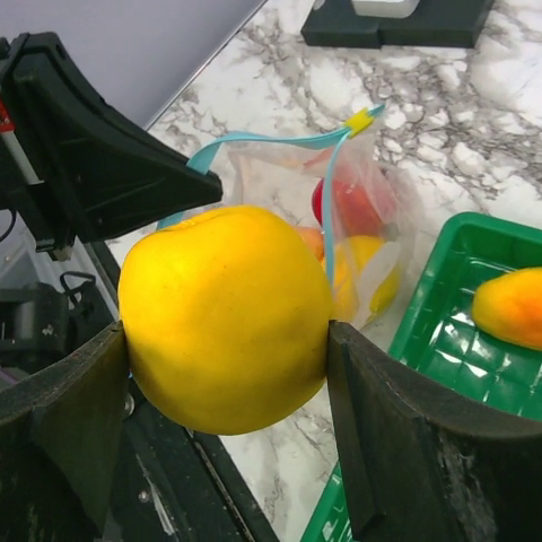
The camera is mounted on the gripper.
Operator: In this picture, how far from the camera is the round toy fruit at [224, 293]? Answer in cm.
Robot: 12.2 cm
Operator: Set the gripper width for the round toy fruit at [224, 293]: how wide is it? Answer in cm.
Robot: 6.3 cm
